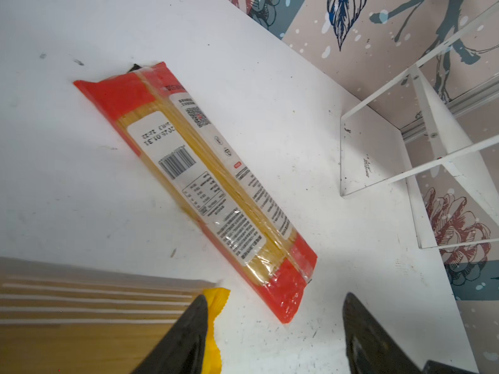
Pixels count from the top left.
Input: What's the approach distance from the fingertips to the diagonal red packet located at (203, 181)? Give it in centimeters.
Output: 12.6 cm more.
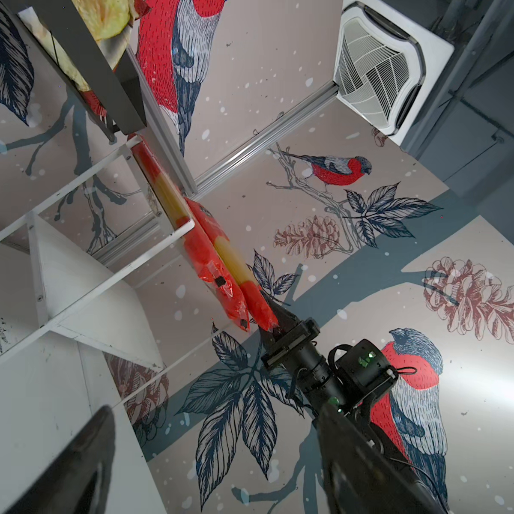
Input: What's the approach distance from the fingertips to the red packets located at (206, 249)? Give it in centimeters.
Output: 23.5 cm more.
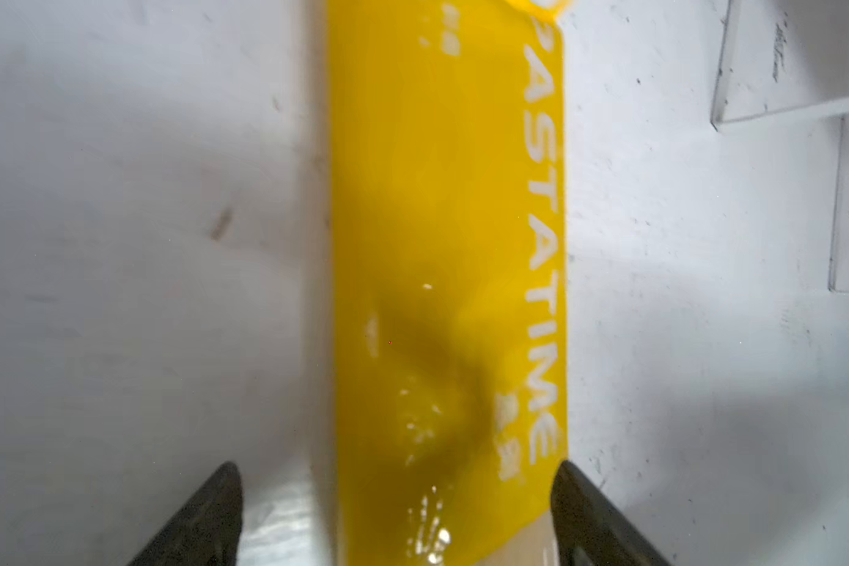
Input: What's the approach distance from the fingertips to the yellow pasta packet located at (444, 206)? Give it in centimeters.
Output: 4.6 cm more.
